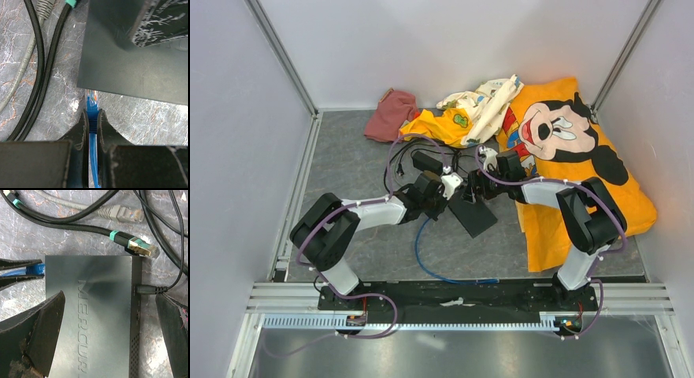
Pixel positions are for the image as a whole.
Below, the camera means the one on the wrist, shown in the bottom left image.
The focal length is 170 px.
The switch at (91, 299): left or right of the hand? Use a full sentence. To reach the switch at (91, 299), the hand has to go left.
